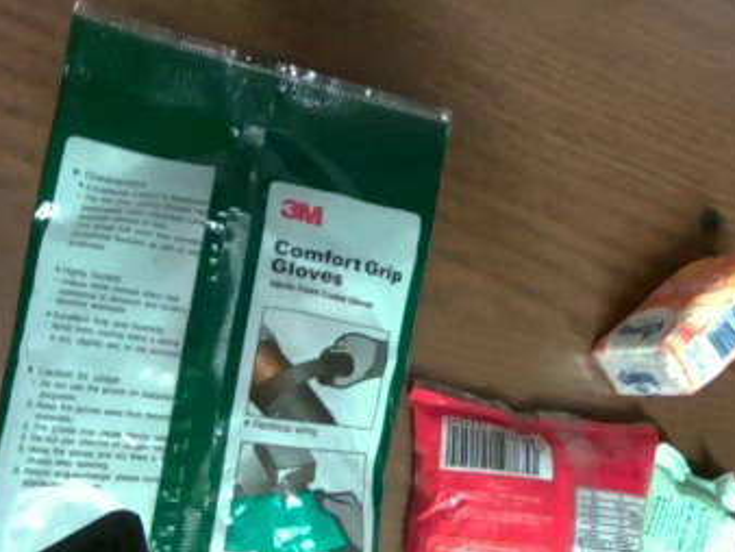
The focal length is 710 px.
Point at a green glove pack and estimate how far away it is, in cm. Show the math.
Position in the image: (240, 190)
Edge pixels: (15, 328), (398, 401)
Apparent span = sqrt((398 - 15)^2 + (401 - 328)^2) = 390 px
Physical span: about 13.4 cm
Distance = focal length * physical span / apparent span = 710 * 13.4 / 390 = 24.4 cm
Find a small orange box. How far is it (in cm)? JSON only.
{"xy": [707, 311], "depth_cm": 28.1}
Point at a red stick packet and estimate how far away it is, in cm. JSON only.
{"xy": [525, 533], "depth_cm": 26.3}
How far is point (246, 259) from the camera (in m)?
0.253
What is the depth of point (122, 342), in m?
0.238
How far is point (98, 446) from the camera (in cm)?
23.4
